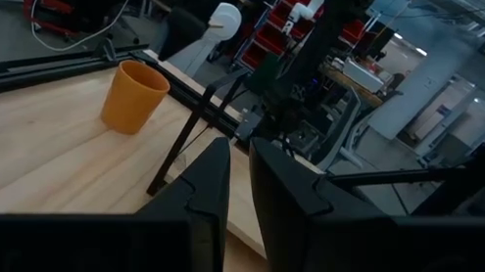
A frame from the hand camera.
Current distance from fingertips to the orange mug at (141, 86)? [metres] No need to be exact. 0.39
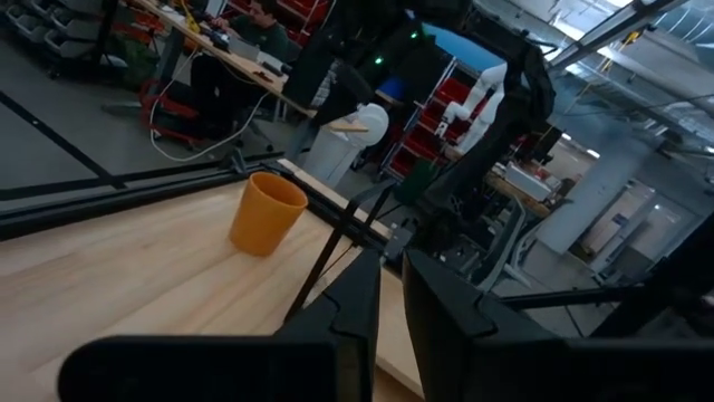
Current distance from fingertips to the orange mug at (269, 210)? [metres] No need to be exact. 0.40
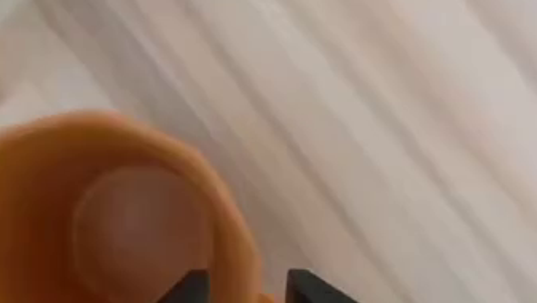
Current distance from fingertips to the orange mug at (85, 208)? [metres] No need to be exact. 0.13
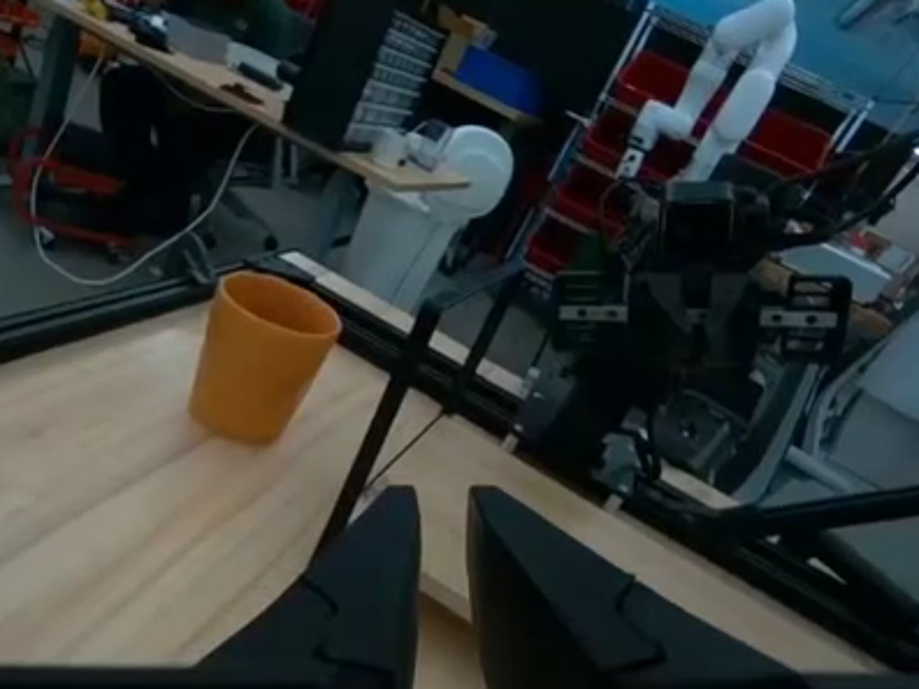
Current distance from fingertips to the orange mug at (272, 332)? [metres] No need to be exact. 0.39
